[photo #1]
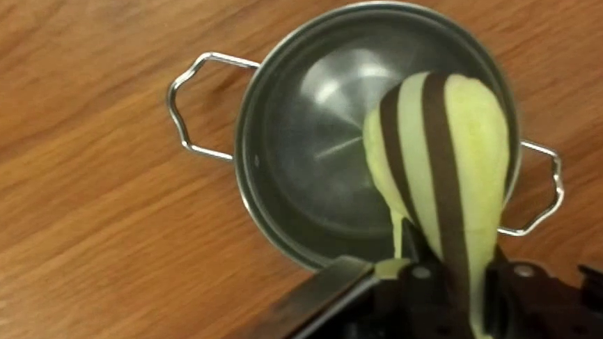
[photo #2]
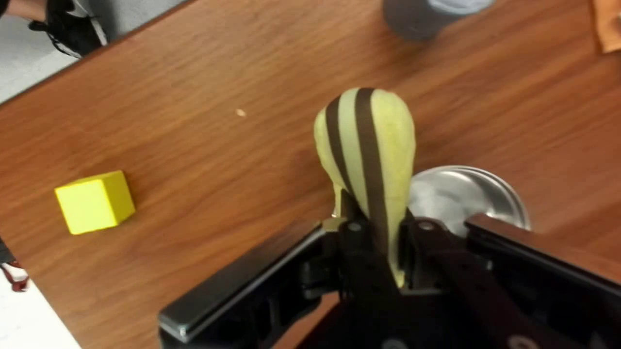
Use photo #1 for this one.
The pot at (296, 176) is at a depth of 0.208 m.
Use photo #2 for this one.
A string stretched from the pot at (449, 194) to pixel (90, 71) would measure 0.246 m.
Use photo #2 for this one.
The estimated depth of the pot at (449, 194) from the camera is 0.238 m.
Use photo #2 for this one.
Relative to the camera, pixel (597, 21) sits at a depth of 0.223 m.
